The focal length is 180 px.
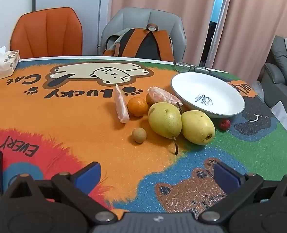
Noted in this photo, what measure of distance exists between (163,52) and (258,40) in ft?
4.947

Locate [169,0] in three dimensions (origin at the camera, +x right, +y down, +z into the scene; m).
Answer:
(0.213, -1.055, 1.391)

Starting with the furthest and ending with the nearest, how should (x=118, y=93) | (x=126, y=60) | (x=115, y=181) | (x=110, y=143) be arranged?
(x=126, y=60)
(x=118, y=93)
(x=110, y=143)
(x=115, y=181)

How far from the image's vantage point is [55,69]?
53.9 cm

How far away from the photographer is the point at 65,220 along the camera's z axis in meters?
0.054

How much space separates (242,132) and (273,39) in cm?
205.4

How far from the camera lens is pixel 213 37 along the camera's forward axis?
5.440ft

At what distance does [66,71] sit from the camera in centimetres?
53.6

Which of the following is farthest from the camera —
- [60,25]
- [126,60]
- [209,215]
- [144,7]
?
[144,7]

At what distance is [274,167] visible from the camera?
310 mm

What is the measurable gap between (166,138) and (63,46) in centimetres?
99.6

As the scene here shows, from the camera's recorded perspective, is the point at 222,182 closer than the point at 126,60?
Yes

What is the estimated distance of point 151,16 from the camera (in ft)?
3.106

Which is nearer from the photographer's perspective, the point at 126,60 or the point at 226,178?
the point at 226,178

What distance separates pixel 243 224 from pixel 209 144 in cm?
31.9

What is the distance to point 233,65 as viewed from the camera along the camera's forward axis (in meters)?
1.802

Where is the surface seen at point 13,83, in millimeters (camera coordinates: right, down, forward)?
(-413, -106, 456)

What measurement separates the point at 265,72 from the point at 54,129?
7.567 ft

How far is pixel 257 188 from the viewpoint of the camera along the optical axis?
2.82 inches

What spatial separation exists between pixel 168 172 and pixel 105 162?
10.7cm

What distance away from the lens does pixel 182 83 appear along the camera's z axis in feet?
1.613

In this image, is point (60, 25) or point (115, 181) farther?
point (60, 25)

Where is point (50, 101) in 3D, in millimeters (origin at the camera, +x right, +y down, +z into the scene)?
(-230, -37, 404)
